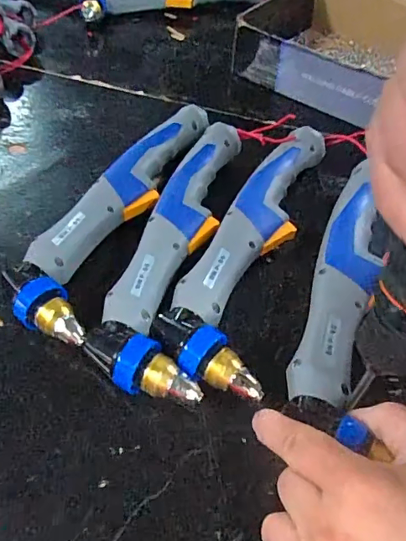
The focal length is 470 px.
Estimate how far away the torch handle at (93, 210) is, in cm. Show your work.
Opposite edges: (194, 104), (57, 339)
Actual size ≈ 22.7 cm
Apparent size = √((194 − 57)² + (339 − 104)²) = 272 px
Depth = focal length × actual size / apparent size = 470 × 22.7 / 272 = 39.2 cm
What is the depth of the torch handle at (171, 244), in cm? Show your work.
Opposite edges: (219, 121), (176, 398)
Actual size ≈ 22.1 cm
Apparent size = √((219 − 176)² + (398 − 121)²) = 280 px
Depth = focal length × actual size / apparent size = 470 × 22.1 / 280 = 37.1 cm
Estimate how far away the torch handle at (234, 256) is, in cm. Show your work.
Opposite edges: (299, 127), (232, 392)
Actual size ≈ 21.4 cm
Apparent size = √((299 − 232)² + (392 − 127)²) = 273 px
Depth = focal length × actual size / apparent size = 470 × 21.4 / 273 = 36.8 cm
